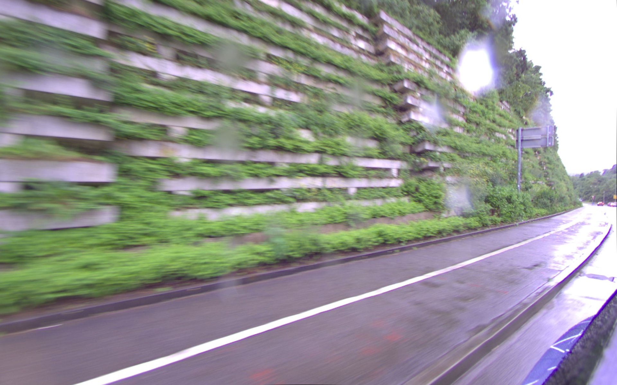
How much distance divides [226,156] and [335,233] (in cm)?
286

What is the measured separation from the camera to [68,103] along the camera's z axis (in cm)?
467

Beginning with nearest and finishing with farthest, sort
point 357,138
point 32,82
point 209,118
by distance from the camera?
point 32,82, point 209,118, point 357,138

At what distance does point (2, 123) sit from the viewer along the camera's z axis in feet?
12.9

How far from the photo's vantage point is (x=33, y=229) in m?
3.94

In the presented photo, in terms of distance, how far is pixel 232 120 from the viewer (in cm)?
671

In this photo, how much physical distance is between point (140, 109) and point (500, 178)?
15.5 meters

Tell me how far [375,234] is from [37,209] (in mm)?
5786

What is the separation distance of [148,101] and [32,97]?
1599 millimetres

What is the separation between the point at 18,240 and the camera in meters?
3.65

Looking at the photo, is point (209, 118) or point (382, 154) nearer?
point (209, 118)

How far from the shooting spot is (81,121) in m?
4.45

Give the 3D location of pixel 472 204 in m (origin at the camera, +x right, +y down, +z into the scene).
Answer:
(6.00, 0.53, 11.40)

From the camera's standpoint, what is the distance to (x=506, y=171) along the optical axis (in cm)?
1735

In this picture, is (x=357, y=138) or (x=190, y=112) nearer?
(x=190, y=112)

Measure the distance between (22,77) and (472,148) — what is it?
14.6 meters

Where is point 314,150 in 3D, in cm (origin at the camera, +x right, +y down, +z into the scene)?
(26, -95, 832)

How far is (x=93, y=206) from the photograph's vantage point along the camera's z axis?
4.24 metres

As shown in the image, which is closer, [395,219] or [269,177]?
[269,177]

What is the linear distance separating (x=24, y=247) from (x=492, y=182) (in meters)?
14.7

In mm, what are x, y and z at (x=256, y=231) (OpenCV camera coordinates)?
(-878, 761, 5881)

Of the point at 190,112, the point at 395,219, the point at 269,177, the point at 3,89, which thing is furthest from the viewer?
the point at 395,219

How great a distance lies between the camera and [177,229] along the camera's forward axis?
16.4ft
